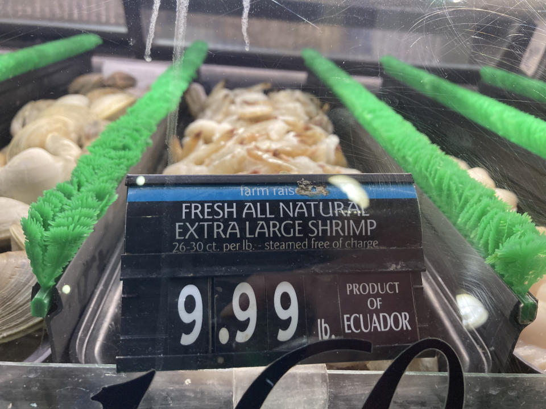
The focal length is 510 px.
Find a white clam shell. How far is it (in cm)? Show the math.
Pixel: (112, 105)
Endpoints: (91, 111), (136, 98)
Apparent size = sqrt((136 - 91)^2 + (111 - 98)^2) = 47 px
Actual size ≈ 4.7 cm
Distance from the camera = focal length * actual size / apparent size = 510 * 4.7 / 47 = 51.0 cm
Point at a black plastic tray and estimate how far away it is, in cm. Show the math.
Pixel: (438, 263)
Endpoints: (111, 260), (513, 294)
Apparent size = sqrt((513 - 111)^2 + (294 - 260)^2) = 403 px
Actual size ≈ 22.5 cm
Distance from the camera = focal length * actual size / apparent size = 510 * 22.5 / 403 = 28.5 cm
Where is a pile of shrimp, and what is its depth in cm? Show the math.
Pixel: (257, 133)
Endpoints: (172, 138), (337, 137)
Apparent size = sqrt((337 - 172)^2 + (138 - 137)^2) = 165 px
Actual size ≈ 13.1 cm
Distance from the camera = focal length * actual size / apparent size = 510 * 13.1 / 165 = 40.5 cm
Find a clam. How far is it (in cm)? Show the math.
Pixel: (45, 134)
Endpoints: (8, 146), (81, 124)
Apparent size = sqrt((81 - 8)^2 + (146 - 124)^2) = 76 px
Actual size ≈ 7.0 cm
Distance from the camera = focal length * actual size / apparent size = 510 * 7.0 / 76 = 47.0 cm
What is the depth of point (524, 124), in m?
0.346
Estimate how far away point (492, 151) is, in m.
0.308
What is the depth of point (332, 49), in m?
0.339
